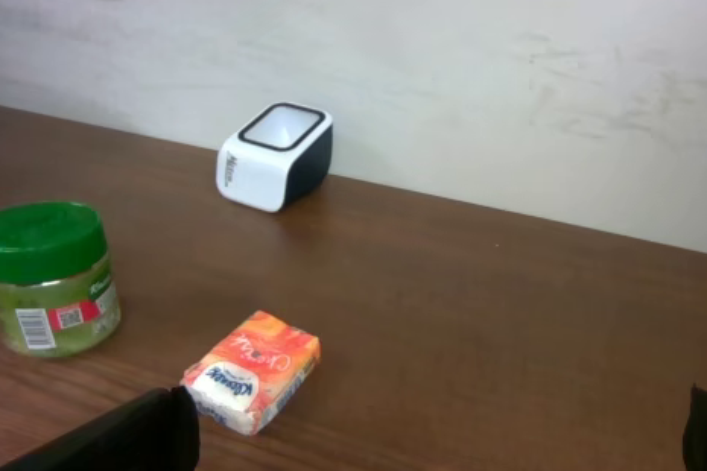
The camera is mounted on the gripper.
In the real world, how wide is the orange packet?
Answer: 2.9 inches
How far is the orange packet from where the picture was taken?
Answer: 11.5 inches
